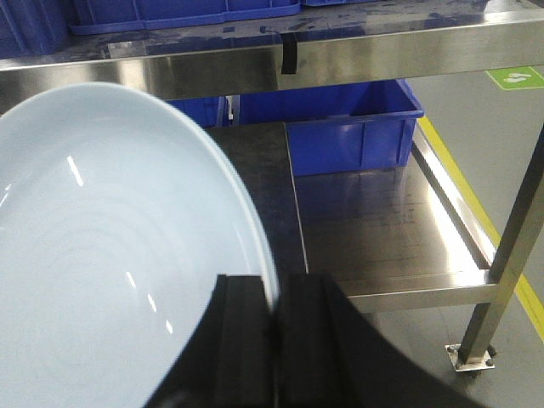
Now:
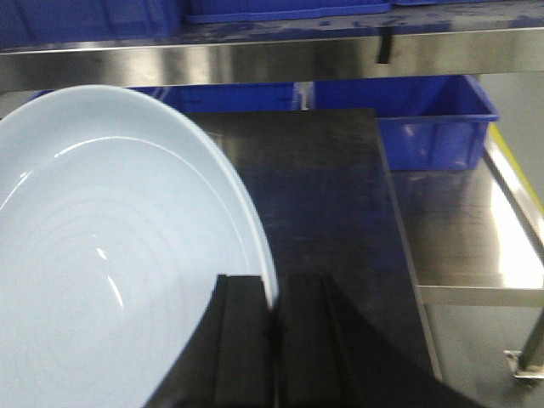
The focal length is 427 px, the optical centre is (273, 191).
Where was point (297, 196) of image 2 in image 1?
hidden
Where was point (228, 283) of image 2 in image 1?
on the gripper
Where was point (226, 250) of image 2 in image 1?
moved
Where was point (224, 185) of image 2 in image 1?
moved
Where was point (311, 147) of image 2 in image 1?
hidden
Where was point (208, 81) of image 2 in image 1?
hidden
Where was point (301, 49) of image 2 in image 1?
[200, 62]
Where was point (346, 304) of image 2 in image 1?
on the gripper
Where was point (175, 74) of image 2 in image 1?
hidden
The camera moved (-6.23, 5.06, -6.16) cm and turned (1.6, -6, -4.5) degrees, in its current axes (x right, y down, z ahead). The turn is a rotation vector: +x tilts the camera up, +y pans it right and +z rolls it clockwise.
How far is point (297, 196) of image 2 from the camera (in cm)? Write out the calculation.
Match in image 1: hidden, so can't triangulate
Estimated depth ~ 48.0 cm
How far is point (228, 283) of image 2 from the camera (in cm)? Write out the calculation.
Match in image 1: it moves with the camera, so can't triangulate
Estimated depth ~ 10.8 cm
